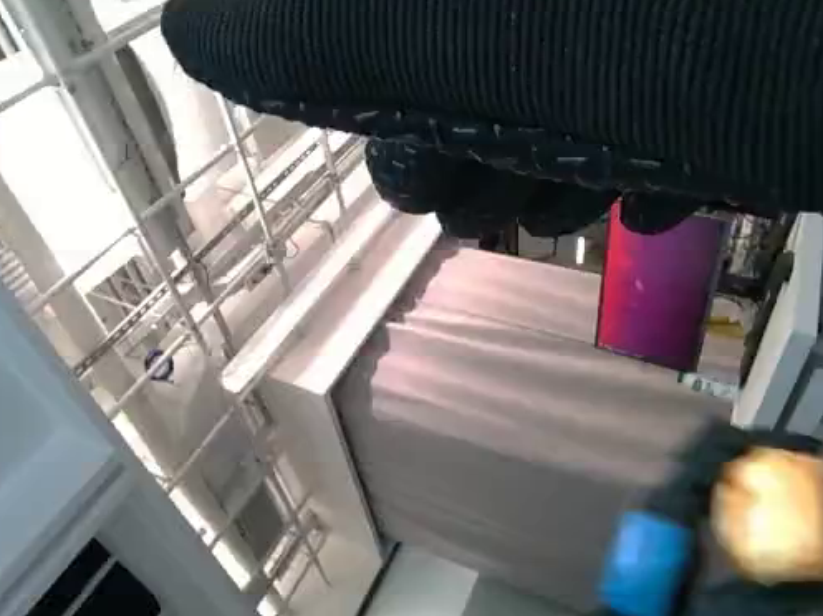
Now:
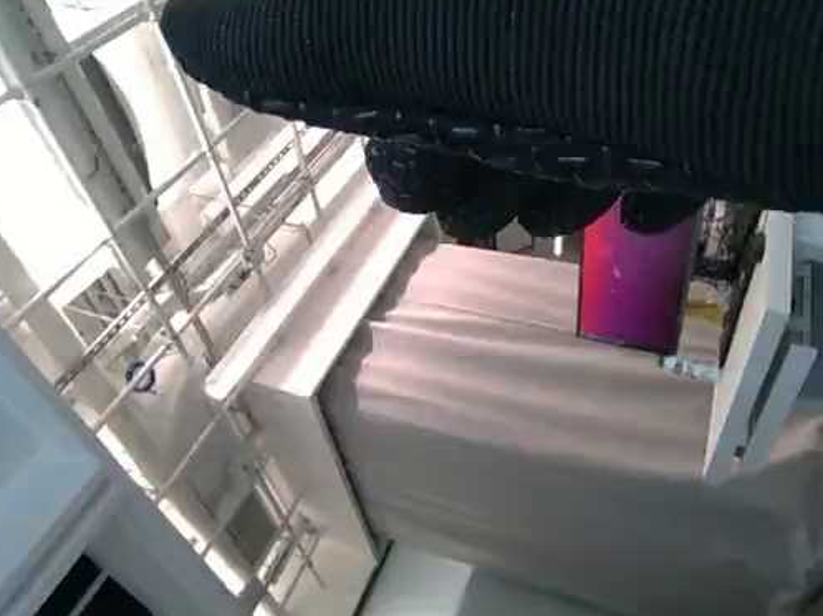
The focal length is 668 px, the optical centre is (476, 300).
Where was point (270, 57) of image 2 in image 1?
on the gripper
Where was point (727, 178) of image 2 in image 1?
on the gripper
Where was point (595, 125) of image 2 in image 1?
on the gripper
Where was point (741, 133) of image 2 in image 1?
on the gripper
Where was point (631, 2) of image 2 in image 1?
on the gripper
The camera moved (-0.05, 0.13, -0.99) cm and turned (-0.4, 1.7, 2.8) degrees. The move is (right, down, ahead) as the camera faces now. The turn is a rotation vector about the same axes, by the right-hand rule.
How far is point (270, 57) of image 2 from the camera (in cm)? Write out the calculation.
Match in image 1: it moves with the camera, so can't triangulate
Estimated depth ≈ 7.7 cm
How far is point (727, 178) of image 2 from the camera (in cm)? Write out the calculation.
Match in image 1: it moves with the camera, so can't triangulate
Estimated depth ≈ 6.6 cm
